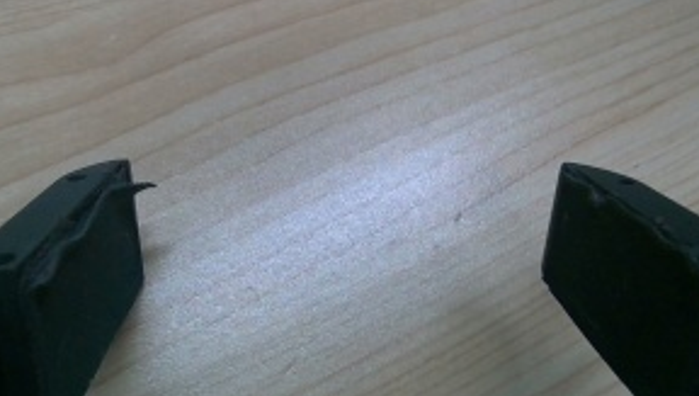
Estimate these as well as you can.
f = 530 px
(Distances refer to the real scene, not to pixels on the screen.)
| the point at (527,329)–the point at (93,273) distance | 3.4 inches. |
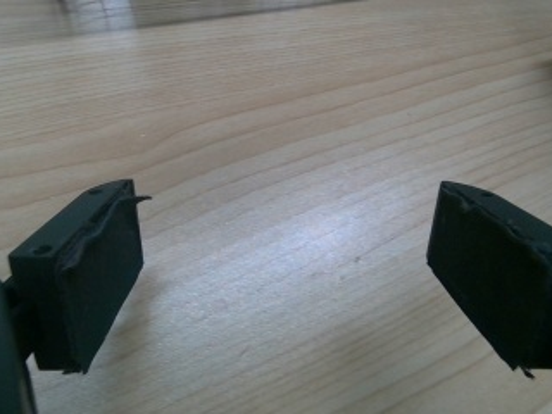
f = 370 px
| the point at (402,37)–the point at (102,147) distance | 6.8 inches. |
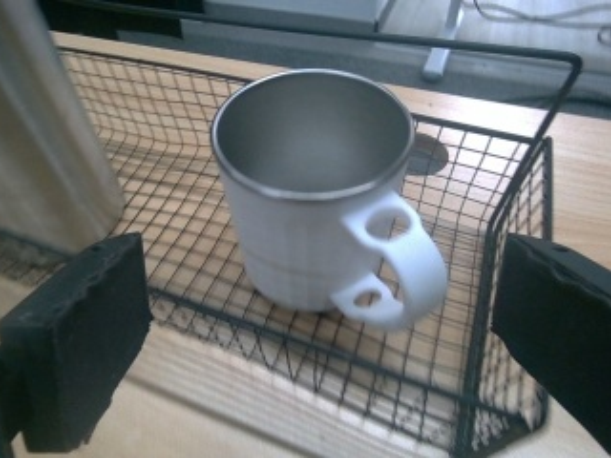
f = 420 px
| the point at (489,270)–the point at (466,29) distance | 69.6 inches. |
